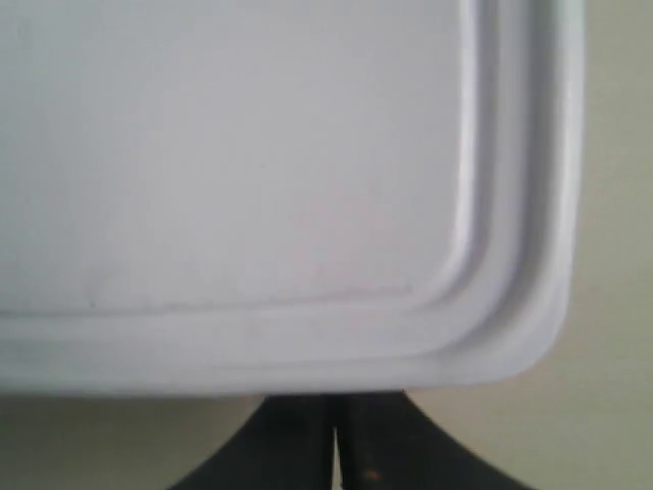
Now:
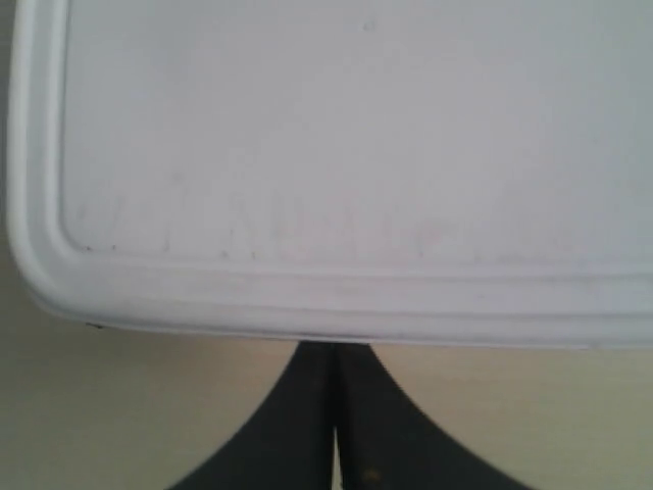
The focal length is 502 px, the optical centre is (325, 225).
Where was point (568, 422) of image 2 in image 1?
out of view
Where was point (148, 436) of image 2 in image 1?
out of view
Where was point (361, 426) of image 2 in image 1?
on the gripper
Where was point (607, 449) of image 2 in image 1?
out of view
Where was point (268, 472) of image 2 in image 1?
on the gripper
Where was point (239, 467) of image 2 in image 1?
on the gripper
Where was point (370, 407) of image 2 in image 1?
on the gripper
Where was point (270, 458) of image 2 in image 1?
on the gripper
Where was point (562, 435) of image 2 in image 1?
out of view
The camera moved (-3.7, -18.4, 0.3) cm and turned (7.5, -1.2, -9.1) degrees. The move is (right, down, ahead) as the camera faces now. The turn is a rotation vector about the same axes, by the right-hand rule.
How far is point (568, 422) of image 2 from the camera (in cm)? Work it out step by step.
In image 1: out of view, so can't triangulate
Depth ≈ 15.2 cm
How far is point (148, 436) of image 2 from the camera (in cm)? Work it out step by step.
In image 1: out of view, so can't triangulate
Depth ≈ 18.3 cm
